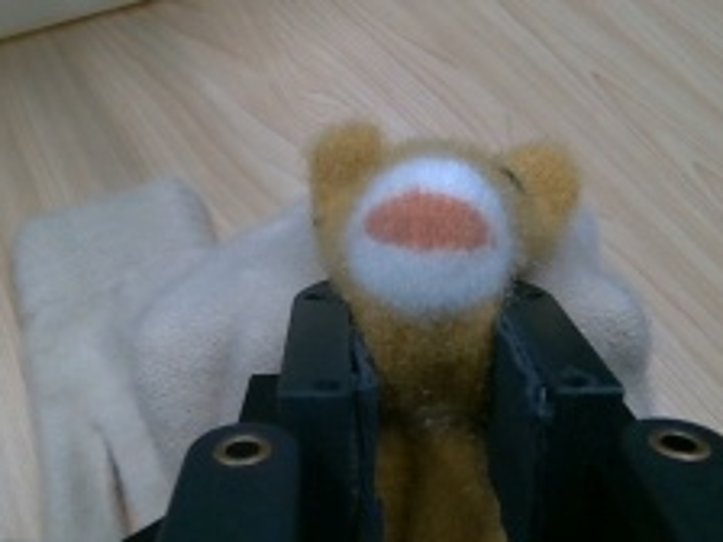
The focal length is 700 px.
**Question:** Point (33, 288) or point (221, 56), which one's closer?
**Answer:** Point (33, 288).

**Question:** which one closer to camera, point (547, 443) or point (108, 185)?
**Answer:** Point (547, 443).

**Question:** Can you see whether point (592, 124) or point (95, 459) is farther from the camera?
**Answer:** Point (592, 124).

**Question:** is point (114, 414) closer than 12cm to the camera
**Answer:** No.

